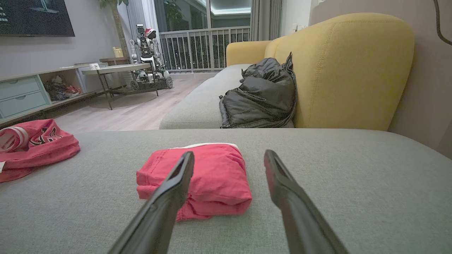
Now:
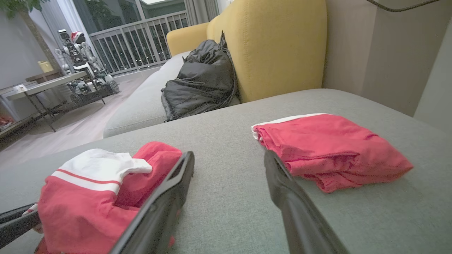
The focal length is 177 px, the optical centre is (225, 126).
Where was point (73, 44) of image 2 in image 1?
[145, 39]
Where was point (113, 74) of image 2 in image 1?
[170, 71]
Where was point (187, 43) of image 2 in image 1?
[245, 56]
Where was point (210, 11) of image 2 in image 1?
[272, 30]
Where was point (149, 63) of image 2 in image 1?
[203, 68]
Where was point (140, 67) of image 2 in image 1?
[195, 70]
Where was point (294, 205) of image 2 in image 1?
on the gripper
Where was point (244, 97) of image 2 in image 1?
[301, 121]
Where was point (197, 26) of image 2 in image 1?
[258, 42]
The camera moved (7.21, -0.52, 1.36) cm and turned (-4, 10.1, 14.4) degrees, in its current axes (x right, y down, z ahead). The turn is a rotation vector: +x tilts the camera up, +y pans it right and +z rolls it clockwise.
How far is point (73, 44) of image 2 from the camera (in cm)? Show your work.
Match in image 1: (145, 39)
Lens distortion: too large to triangulate
Estimated depth ≈ 231.5 cm
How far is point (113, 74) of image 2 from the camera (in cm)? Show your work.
Match in image 1: (170, 71)
Lens distortion: small
Without the rotation = (170, 71) rotated by (4, -10.1, -14.4) degrees = (117, 73)
Disparity in x = 117 − 113 = 4 px, too small to triangulate
Estimated depth ≈ 359.0 cm
